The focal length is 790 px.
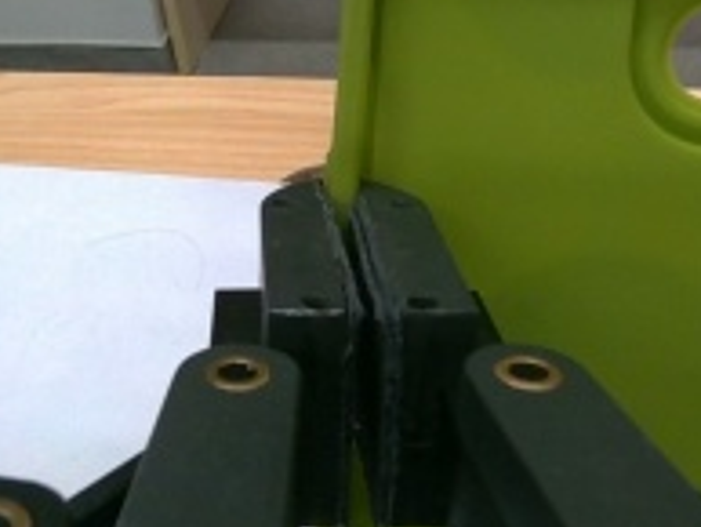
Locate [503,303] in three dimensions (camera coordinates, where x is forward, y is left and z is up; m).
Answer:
(0.110, -0.020, -0.005)

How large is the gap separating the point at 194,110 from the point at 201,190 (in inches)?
3.28

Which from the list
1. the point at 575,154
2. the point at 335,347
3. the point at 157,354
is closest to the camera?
the point at 335,347

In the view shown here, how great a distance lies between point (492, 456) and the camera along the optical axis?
6.4 cm

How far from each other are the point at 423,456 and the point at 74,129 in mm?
289

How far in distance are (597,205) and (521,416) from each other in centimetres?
4.9

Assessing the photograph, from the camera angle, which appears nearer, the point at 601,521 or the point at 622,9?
the point at 601,521

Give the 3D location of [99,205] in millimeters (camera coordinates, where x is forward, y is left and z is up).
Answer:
(260, 85, 20)

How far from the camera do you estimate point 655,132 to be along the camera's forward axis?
100 millimetres

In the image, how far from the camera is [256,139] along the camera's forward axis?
315 millimetres

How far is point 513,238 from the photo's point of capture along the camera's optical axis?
0.106 metres

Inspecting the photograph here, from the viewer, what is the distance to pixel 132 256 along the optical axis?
0.793 feet

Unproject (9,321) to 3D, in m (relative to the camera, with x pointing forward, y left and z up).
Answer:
(0.224, 0.100, -0.017)

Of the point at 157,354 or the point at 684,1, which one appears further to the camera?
the point at 157,354

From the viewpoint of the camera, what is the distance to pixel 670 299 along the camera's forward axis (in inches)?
4.27

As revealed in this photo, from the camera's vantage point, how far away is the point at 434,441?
0.076m

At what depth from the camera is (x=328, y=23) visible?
1584 millimetres

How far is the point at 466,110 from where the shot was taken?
0.094 metres

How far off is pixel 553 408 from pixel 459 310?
0.013m

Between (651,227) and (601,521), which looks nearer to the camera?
(601,521)

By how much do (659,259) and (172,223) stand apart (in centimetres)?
17.4

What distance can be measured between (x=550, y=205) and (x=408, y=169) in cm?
2.0

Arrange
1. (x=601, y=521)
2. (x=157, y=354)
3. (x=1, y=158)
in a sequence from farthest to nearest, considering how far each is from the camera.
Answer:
(x=1, y=158) → (x=157, y=354) → (x=601, y=521)
